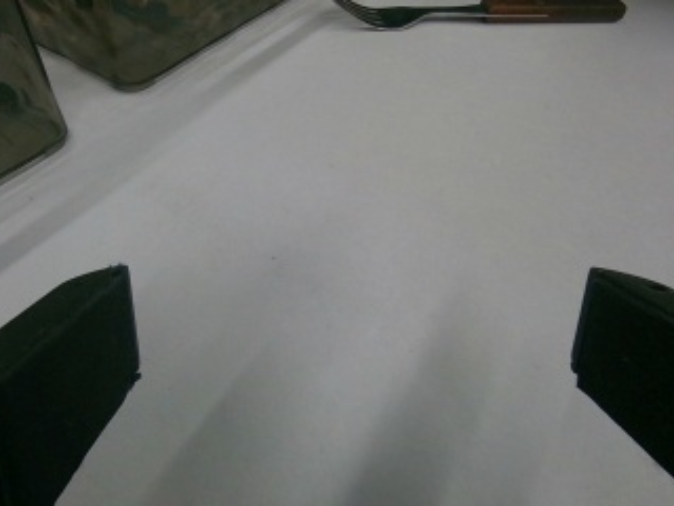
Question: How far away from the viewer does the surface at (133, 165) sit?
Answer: The estimated depth of the surface at (133, 165) from the camera is 6.7 in.

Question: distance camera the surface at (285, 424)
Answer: In this image, the depth of the surface at (285, 424) is roughly 4.8 in.

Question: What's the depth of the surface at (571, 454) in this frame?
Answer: From the viewpoint of this photo, the surface at (571, 454) is 5.1 in away.

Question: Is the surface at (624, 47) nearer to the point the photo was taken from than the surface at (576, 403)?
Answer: No.

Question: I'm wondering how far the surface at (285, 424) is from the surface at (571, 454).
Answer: A straight line from the surface at (571, 454) to the surface at (285, 424) would be 3.2 in long.

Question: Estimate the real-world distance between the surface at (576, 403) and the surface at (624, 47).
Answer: The surface at (624, 47) lies at a distance from the surface at (576, 403) of about 9.6 in.

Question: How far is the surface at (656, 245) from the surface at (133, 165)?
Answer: Straight-line distance, the surface at (656, 245) to the surface at (133, 165): 8.1 in.

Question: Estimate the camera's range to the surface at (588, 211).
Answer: Measured from the camera, the surface at (588, 211) is 7.5 in away.

